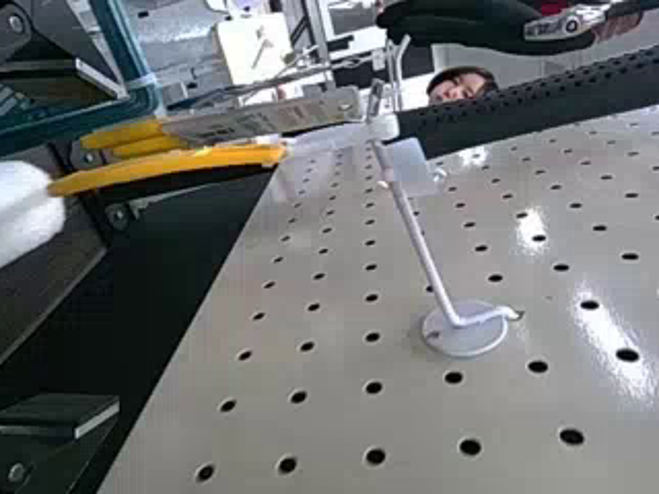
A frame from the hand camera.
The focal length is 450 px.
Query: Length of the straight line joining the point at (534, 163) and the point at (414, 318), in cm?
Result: Close to 18.3 centimeters.
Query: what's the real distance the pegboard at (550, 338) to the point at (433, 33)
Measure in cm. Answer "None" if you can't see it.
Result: roughly 33.0 centimeters
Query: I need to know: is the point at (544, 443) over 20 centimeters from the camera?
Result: No.
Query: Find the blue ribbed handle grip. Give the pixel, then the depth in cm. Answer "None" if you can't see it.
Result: None
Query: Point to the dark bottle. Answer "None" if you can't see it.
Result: None
